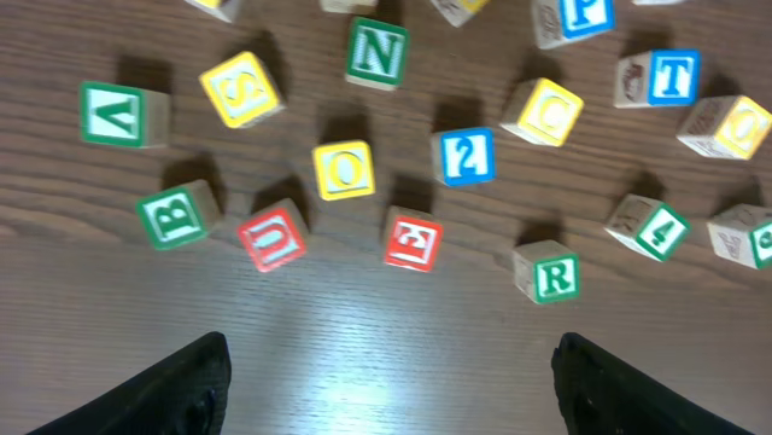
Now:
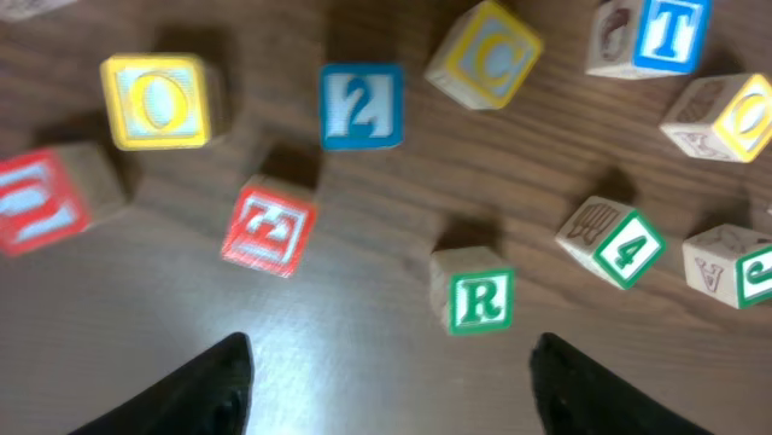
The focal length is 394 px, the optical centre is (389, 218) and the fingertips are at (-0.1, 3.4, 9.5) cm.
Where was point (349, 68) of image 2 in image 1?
[456, 134]
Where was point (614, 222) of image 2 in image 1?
[647, 213]
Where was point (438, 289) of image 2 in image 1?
[522, 273]
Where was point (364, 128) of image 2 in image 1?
[471, 171]
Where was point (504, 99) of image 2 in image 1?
[561, 139]
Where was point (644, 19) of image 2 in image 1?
[653, 73]
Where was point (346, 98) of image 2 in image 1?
[457, 153]
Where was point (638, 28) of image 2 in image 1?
[649, 79]
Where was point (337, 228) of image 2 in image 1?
[446, 237]
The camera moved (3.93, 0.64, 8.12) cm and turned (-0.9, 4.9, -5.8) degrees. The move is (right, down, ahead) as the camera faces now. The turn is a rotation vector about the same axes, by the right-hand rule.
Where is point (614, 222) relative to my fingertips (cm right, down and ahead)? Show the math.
In image 1: (647, 213)
Lens distortion: small, but the parallax is too slight for a reliable depth
Estimated depth ≈ 17.8 cm
Right of the camera = (x - centre x) · depth / focal length = (614 - 389) · 17.8 / 394 = 10.2 cm
Down from the camera = (y - centre y) · depth / focal length = (222 - 218) · 17.8 / 394 = 0.2 cm
Offset = (right, down, depth) - fingertips = (10.2, 0.2, 17.8) - (-0.1, 3.4, 9.5) = (10.3, -3.2, 8.3) cm
Would closing now pinch that exact spot? no
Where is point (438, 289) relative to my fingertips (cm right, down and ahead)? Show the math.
In image 1: (522, 273)
Lens distortion: small
Corrected for the turn = (522, 273) rotated by (0.9, -4.9, 5.8) degrees = (480, 277)
Shift in x = 480 - 438 = 42 px
Pixels from centre = 480 - 389 = 91 px
Depth = (focal length · move right - pixels from centre · move ahead) / shift = (394 · 3.93 - 91 · 8.12) / 42 = (1548.42 - 738.92) / 42 = 809.5 / 42 = 19.3 cm
Right of the camera = (x - centre x) · depth / focal length = (438 - 389) · 19.3 / 394 = 2.4 cm
Down from the camera = (y - centre y) · depth / focal length = (289 - 218) · 19.3 / 394 = 3.5 cm
Offset = (right, down, depth) - fingertips = (2.4, 3.5, 19.3) - (-0.1, 3.4, 9.5) = (2.5, 0.1, 9.8) cm
Would closing now pinch that exact spot? no
